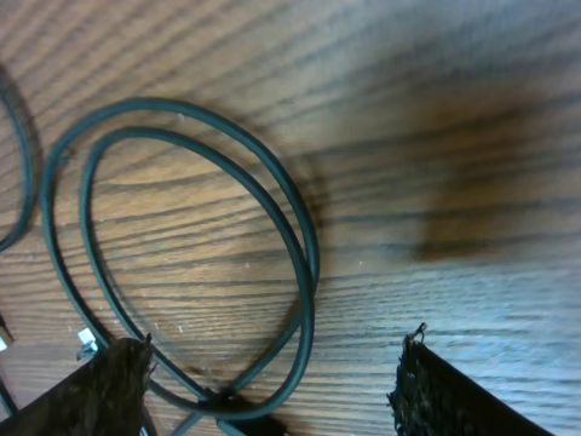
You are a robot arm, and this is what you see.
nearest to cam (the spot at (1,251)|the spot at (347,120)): spot at (347,120)
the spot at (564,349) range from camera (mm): 111
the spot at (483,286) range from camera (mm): 114
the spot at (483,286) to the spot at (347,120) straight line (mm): 61
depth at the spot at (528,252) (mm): 107
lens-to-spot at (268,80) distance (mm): 117
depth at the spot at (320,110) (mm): 114
